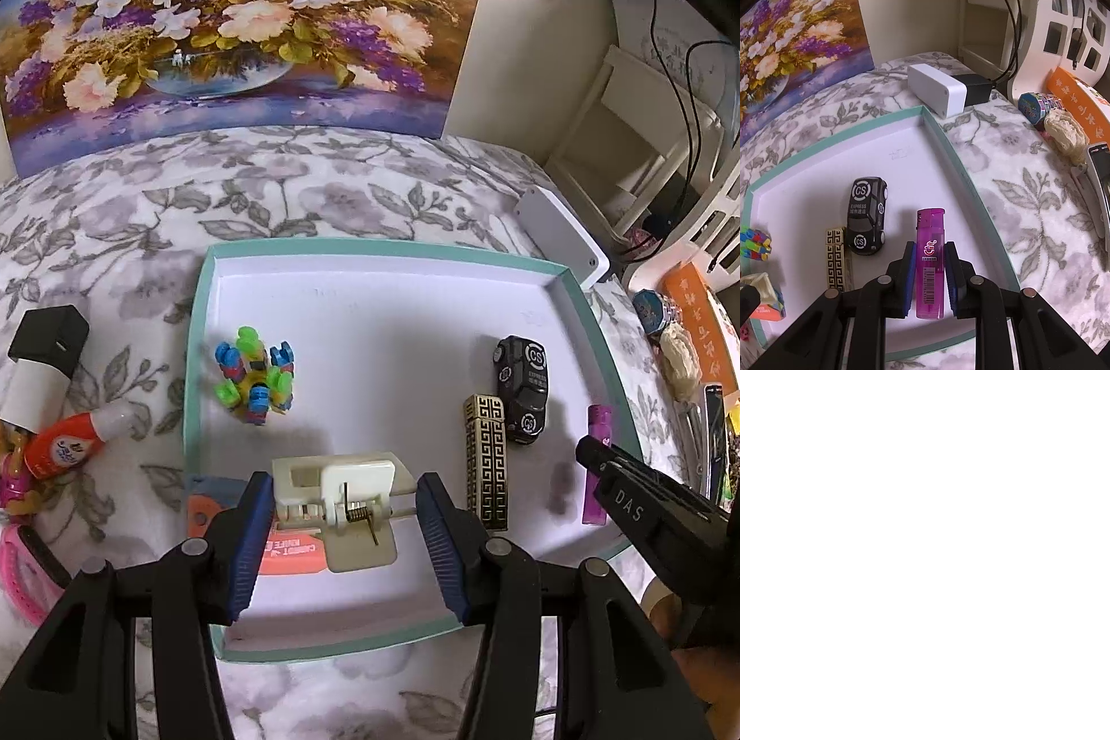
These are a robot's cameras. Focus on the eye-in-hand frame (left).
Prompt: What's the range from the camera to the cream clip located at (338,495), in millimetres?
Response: 107 mm.

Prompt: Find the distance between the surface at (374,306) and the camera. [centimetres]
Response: Around 23.1 cm.

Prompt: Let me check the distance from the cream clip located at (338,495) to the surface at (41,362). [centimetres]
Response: Straight line: 19.2 cm.

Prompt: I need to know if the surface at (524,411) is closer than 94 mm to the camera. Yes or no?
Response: No.

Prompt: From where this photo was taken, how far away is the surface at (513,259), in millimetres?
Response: Roughly 255 mm from the viewpoint.

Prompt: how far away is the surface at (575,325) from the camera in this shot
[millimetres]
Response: About 265 mm.

